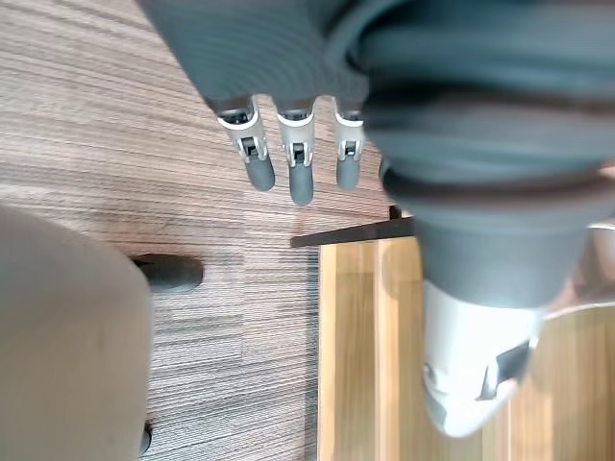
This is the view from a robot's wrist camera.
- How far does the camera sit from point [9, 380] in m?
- 0.103 m.
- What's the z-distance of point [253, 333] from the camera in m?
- 0.584 m.
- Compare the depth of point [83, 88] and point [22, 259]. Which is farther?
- Point [83, 88].
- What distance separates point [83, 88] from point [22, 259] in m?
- 0.496 m.
